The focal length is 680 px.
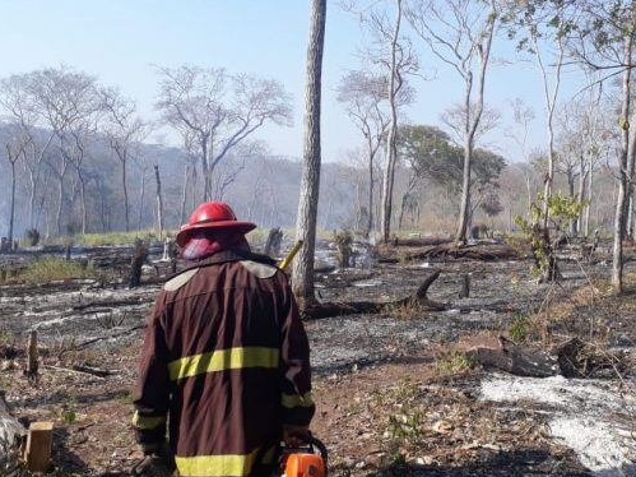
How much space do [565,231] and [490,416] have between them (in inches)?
59.0

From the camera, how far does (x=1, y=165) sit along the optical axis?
6709 cm

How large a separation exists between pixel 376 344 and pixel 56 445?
4.17 meters

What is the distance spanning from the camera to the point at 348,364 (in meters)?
7.37

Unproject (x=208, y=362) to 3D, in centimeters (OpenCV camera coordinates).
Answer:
(-43, 49, 272)

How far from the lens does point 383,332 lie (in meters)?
9.10

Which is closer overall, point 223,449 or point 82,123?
point 223,449

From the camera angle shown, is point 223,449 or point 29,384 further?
point 29,384

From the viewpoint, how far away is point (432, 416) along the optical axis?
16.5 ft

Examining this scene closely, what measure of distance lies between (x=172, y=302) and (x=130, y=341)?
720cm

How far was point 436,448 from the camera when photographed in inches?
174

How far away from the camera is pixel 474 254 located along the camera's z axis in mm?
20691

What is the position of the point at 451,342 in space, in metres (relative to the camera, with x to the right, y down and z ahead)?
(1.63, 1.26, 8.22)

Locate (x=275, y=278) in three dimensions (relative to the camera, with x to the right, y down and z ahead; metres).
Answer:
(-0.17, 0.16, 2.79)

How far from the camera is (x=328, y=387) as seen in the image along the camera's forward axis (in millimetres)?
6550

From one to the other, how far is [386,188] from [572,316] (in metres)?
20.8

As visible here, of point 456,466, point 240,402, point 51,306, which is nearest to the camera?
point 240,402

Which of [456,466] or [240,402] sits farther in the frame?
[456,466]

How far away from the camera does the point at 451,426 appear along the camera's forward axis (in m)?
4.76

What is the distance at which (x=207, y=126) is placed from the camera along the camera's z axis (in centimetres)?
4883

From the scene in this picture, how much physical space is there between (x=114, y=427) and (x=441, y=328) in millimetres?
4868

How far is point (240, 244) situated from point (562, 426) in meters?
2.98

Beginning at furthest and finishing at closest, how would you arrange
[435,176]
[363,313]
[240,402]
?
[435,176] > [363,313] > [240,402]
